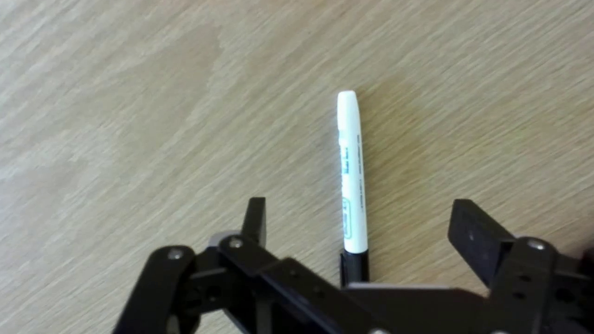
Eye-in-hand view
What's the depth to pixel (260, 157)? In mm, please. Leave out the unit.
190
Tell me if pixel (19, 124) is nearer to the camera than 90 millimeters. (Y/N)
N
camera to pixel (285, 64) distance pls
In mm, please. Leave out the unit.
176
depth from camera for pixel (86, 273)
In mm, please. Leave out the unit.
214
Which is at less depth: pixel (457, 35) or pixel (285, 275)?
pixel (285, 275)
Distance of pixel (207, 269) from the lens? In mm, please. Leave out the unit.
111
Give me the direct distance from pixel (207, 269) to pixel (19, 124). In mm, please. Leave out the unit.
156
